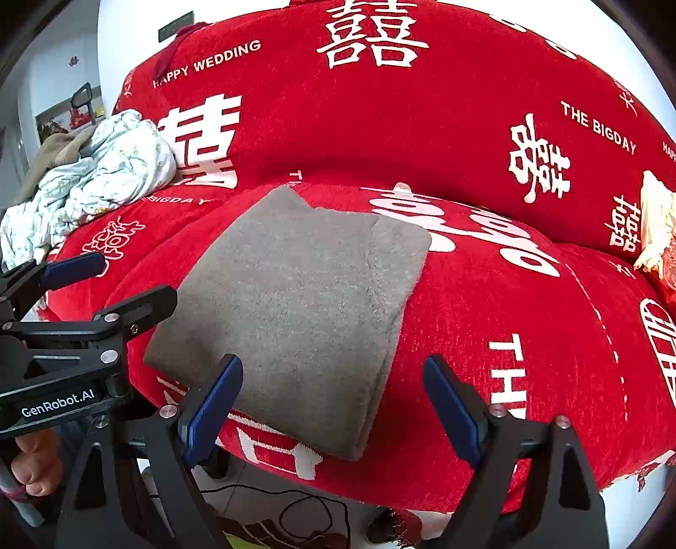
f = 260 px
The spot at [429, 259] lies at roughly 30.7 cm from the camera.
Comparing the spot at [461, 370] with the spot at [312, 495], the nearer to the camera is the spot at [461, 370].
As for the spot at [450, 196] and the spot at [143, 242], the farther away is the spot at [450, 196].
Of the two, the spot at [456, 169] and the spot at [372, 416], the farther is the spot at [456, 169].
